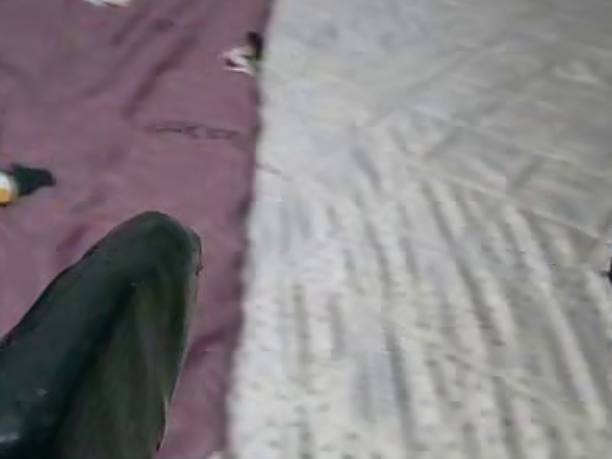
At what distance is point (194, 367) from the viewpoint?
45.3 centimetres

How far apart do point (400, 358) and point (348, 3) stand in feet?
2.199

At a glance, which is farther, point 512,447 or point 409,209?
point 409,209

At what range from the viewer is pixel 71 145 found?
0.680 metres

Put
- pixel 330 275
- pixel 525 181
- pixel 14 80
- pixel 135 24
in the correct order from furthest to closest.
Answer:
pixel 135 24 > pixel 14 80 > pixel 525 181 > pixel 330 275

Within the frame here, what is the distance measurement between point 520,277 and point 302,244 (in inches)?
7.65

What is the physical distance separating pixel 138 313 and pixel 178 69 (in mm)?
745

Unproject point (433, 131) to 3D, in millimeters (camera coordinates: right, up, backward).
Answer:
(144, 109, -700)

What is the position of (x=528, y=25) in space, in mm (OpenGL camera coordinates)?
(325, 297, -896)

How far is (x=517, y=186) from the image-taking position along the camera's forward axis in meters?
0.620

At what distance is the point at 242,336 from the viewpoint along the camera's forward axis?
50.2 centimetres

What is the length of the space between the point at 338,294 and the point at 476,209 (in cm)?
17.0

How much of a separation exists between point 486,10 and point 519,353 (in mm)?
649

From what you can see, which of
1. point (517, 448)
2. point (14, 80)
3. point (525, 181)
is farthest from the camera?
point (14, 80)

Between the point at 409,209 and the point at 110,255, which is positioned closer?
the point at 110,255

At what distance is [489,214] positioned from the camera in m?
0.591

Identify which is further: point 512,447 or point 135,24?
point 135,24

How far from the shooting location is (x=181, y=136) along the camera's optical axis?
0.679 metres

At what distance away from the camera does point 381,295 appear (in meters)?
0.524

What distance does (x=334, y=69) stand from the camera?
819mm

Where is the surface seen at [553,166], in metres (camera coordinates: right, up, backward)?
(0.259, 0.066, -0.641)

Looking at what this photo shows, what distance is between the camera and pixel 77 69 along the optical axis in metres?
0.801
